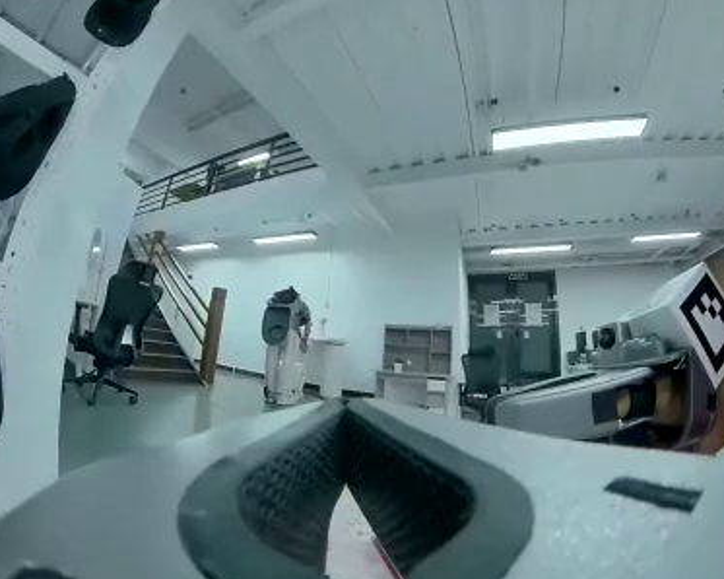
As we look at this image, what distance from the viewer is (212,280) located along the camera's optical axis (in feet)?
15.707

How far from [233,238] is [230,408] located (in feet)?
10.469

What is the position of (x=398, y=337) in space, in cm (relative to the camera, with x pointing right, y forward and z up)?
(49.0, 389.7, -63.5)

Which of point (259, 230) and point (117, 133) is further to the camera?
point (259, 230)

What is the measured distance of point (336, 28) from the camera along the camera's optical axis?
1.481m

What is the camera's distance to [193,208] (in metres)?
4.139

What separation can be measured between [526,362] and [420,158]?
14.735 feet

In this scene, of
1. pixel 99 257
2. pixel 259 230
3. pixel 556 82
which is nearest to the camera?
pixel 556 82

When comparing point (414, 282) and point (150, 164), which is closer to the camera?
point (414, 282)

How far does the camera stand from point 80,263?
2.365 feet

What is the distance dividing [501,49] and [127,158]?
20.981 feet

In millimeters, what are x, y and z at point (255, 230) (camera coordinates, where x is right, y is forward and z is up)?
(-1761, 4569, 966)

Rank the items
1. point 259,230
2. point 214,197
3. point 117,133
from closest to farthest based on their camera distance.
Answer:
point 117,133, point 214,197, point 259,230

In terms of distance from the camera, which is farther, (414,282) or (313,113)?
(414,282)

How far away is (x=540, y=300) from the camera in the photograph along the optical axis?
542.1 cm

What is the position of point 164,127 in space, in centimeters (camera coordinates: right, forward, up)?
(-314.9, 364.8, 255.3)

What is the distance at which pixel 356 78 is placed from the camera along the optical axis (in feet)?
6.263

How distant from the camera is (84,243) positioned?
2.383 feet

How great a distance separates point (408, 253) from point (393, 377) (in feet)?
5.577

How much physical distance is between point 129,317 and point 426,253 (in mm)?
3530

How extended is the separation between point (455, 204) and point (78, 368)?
4.677 meters

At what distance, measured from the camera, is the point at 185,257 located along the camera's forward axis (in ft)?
16.580

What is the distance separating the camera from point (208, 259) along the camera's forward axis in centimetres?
491.1
